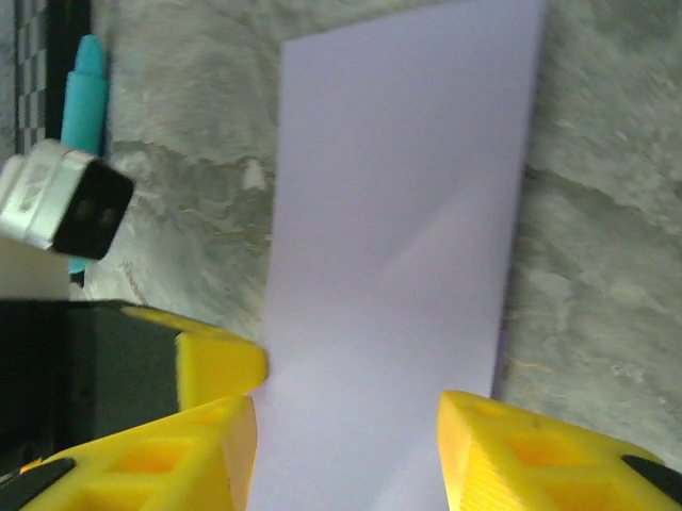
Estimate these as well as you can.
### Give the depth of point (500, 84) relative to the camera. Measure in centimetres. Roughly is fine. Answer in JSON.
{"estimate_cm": 13}

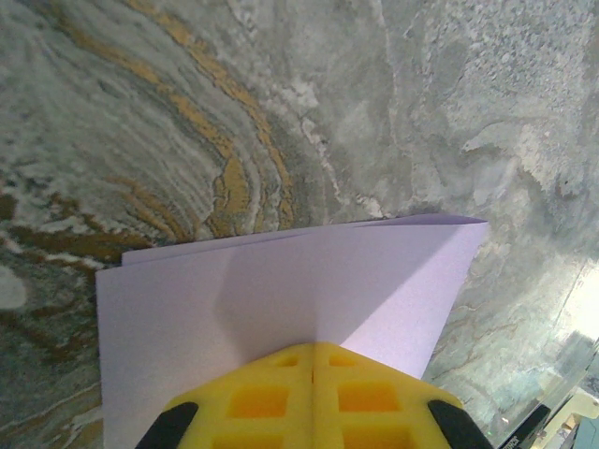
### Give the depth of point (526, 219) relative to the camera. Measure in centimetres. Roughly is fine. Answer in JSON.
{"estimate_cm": 15}

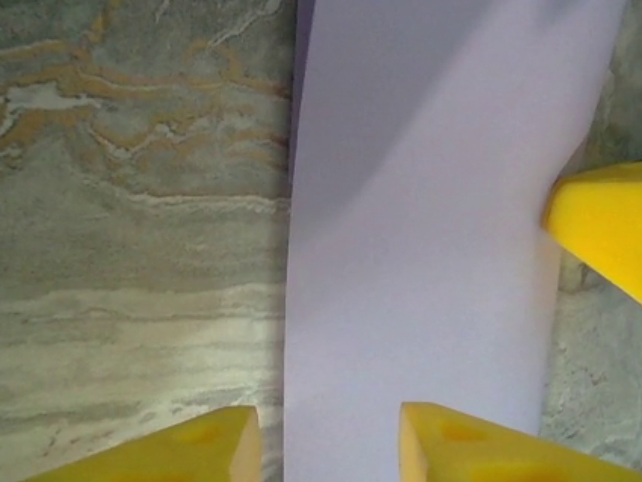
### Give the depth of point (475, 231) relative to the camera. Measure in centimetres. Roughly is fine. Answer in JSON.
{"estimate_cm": 14}

